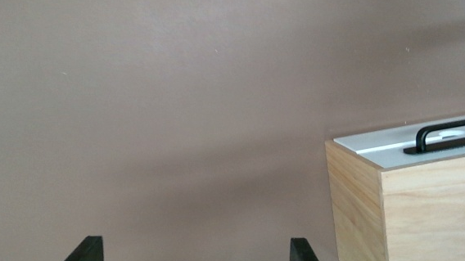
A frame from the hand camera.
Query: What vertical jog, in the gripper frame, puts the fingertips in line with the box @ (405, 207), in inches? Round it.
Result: Move 3 in down.
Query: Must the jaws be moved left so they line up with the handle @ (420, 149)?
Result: no
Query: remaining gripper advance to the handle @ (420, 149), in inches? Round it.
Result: Roughly 11 in ahead of the tips.
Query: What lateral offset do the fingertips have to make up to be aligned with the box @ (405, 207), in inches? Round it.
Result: Roughly 10 in to the right.
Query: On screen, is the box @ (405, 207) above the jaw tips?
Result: Yes.
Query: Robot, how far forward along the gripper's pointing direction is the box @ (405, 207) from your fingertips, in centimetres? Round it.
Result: 24 cm along the approach axis.
